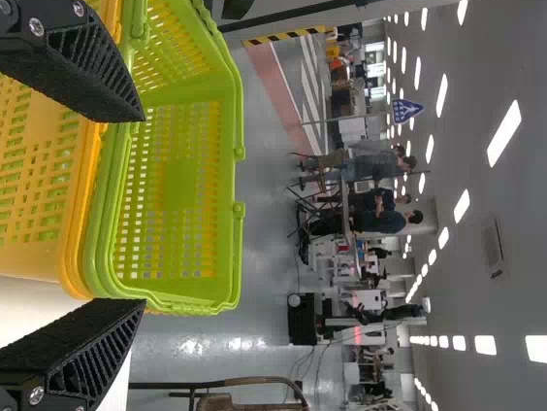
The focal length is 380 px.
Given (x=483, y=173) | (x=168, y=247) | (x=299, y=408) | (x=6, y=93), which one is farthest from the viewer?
(x=483, y=173)

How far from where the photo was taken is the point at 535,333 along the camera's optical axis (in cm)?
410.9

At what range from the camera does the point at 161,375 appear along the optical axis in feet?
6.161

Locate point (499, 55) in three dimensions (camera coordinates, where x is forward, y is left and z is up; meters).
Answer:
(4.491, -2.686, 1.778)

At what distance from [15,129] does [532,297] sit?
194.98 inches

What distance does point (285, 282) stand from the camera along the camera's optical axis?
4.505 metres

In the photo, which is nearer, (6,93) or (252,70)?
(6,93)

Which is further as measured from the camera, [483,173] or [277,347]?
[483,173]

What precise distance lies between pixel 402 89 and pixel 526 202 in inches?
164.47

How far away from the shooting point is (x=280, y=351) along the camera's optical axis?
4005mm

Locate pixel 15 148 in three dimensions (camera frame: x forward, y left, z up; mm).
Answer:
(345, 234, 52)

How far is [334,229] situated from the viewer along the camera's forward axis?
589.9cm

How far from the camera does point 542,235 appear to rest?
379.0 cm

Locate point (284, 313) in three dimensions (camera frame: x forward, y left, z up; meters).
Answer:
(4.303, -0.125, -1.218)

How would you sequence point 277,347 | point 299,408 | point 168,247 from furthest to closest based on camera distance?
point 277,347
point 299,408
point 168,247

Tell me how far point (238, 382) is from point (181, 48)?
1295mm

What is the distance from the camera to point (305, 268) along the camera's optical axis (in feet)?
18.703

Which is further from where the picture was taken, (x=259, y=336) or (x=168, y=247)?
(x=259, y=336)

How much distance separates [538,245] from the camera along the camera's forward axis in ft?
12.713

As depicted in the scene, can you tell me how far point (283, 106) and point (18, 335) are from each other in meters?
5.114

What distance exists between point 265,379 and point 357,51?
7549mm

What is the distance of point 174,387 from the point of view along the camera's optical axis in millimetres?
1456

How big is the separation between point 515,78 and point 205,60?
4.653 meters
